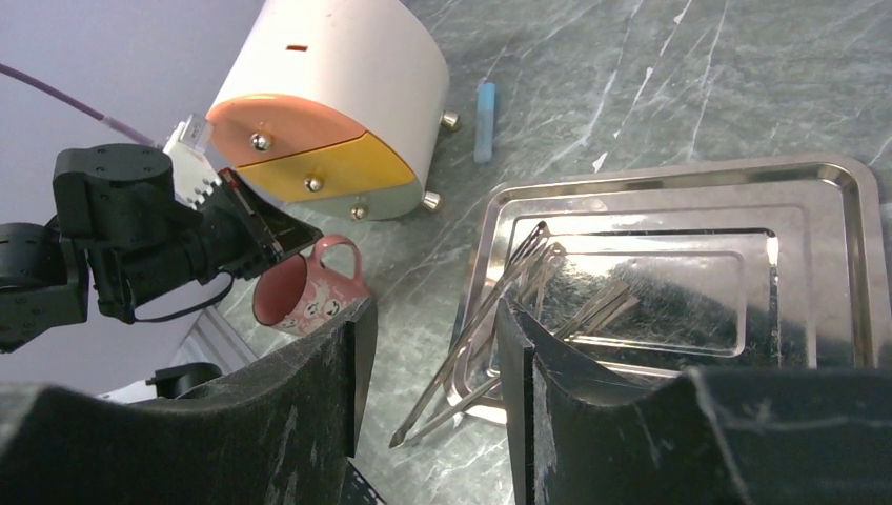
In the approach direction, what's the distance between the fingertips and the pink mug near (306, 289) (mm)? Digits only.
207
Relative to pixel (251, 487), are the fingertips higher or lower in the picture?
higher
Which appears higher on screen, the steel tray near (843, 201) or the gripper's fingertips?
the steel tray near (843, 201)
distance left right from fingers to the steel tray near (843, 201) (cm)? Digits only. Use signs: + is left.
-31.3
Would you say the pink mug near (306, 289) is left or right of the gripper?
left
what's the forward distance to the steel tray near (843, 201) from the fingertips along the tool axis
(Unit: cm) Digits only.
17.9
